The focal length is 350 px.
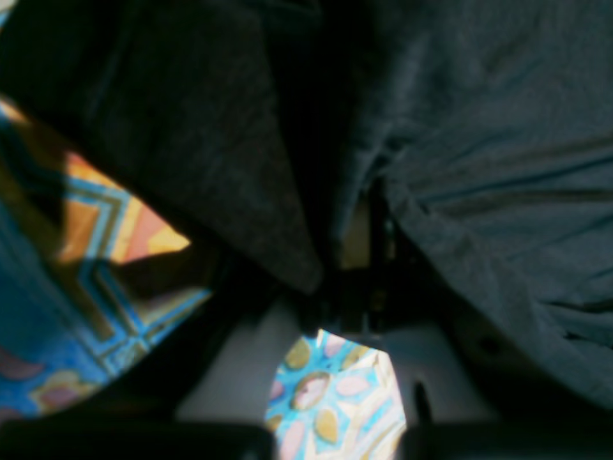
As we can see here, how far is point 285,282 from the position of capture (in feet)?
0.285

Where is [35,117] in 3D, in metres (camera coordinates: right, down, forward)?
(-0.057, -0.024, 0.080)

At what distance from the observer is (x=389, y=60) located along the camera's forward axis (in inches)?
4.60

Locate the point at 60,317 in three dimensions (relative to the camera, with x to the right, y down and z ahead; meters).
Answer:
(-0.058, 0.021, 0.089)

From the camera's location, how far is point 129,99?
0.084 metres

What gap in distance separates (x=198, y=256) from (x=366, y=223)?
0.158ft

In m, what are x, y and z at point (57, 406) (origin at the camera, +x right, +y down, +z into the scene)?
(-0.061, 0.044, 0.092)

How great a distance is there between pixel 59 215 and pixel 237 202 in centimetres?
4.0

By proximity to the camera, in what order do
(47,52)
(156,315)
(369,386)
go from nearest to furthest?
(47,52) < (156,315) < (369,386)

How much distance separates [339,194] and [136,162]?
0.168 feet

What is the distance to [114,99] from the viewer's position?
0.271ft

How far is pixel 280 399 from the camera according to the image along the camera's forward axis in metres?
0.121

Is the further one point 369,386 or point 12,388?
point 369,386

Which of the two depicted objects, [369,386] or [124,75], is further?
[369,386]

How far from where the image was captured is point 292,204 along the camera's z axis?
98 mm

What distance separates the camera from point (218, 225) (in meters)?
0.093

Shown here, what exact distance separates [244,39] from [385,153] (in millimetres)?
59

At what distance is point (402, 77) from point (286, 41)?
0.145 feet

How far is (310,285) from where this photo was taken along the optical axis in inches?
3.65

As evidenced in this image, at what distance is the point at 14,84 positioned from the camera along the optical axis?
78 mm

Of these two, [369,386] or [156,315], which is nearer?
[156,315]

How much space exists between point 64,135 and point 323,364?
4.05 inches

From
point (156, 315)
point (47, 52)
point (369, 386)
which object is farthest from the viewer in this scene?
point (369, 386)
